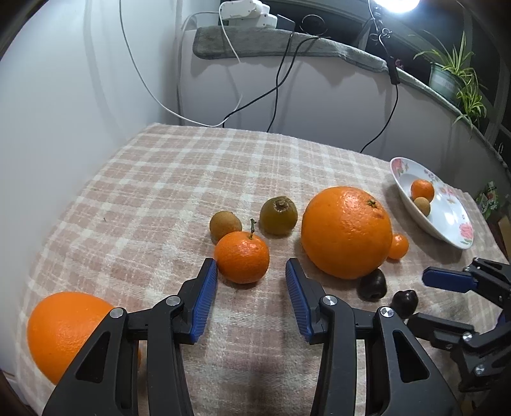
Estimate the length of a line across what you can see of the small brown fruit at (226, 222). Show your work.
True size ≈ 2.3 cm
Opposite edges: (210, 231), (237, 217)
Size in pixels = √((237 - 210)² + (231 - 217)²) = 30 px
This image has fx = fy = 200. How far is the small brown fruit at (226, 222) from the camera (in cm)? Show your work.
Distance = focal length × true size / size in pixels = 200 × 2.3 / 30 = 15.3 cm
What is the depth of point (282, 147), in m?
0.27
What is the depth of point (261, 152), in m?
0.25
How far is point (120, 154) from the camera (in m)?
0.23
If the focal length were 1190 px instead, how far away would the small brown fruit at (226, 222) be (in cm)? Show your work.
Distance = focal length × true size / size in pixels = 1190 × 2.3 / 30 = 91.2 cm
